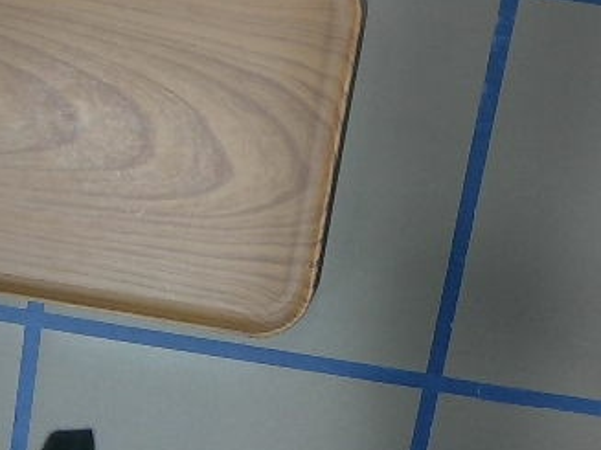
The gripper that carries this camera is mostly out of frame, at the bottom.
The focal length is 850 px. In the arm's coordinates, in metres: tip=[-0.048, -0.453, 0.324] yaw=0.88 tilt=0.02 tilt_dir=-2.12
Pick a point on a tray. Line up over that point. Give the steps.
Tray: at (76, 101)
Where the gripper would land: (323, 173)
Offset right in the image ≈ -0.142 m
Offset up in the image ≈ 0.045 m
Image right, in the arm's axes = (cos(yaw), sin(yaw)) = (cos(0.88), sin(0.88)) = (0.637, 0.771)
Image up, in the arm's axes = (-sin(yaw), cos(yaw)) = (-0.771, 0.637)
Move = offset right × image right + offset up × image up = -0.142 × (0.637, 0.771) + 0.045 × (-0.771, 0.637) = (-0.125, -0.081) m
New position = tip + move = (-0.048, -0.453) + (-0.125, -0.081) = (-0.173, -0.534) m
Distance to move = √((-0.125)² + (-0.081)²) = 0.149 m
Lined up before moving (within 0.02 m)? 0.149 ≥ 0.02, so no
